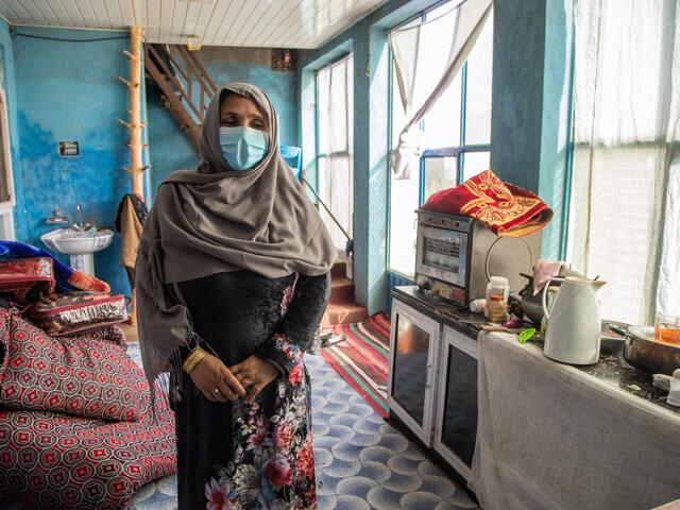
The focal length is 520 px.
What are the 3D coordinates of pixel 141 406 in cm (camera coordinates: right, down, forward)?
(-94, 72, 244)

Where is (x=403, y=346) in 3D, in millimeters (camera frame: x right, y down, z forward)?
(320, 466, 2613)

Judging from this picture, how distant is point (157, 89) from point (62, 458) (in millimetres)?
4619

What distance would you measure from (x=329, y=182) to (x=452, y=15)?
105 inches

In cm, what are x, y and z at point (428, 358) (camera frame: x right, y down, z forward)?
(40, 47, 232)

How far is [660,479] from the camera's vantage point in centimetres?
124

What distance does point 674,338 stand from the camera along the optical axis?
4.77ft

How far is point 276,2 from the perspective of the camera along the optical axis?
12.4 ft

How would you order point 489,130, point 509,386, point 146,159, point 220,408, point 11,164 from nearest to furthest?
point 220,408 → point 509,386 → point 489,130 → point 11,164 → point 146,159

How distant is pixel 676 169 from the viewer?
1911 millimetres

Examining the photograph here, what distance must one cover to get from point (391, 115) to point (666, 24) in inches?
103

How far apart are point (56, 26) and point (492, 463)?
475 cm

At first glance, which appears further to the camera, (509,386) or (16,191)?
(16,191)

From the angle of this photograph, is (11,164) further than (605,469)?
Yes

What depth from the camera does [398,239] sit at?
4.51 meters

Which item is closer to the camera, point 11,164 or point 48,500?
point 48,500

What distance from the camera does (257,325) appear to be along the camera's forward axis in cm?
132

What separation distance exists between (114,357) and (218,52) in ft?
14.9

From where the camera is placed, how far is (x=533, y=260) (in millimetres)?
2287

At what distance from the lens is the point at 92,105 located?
14.9 ft

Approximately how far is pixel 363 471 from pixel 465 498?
0.47 metres

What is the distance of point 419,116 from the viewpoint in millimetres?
3803

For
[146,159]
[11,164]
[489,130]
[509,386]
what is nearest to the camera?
[509,386]
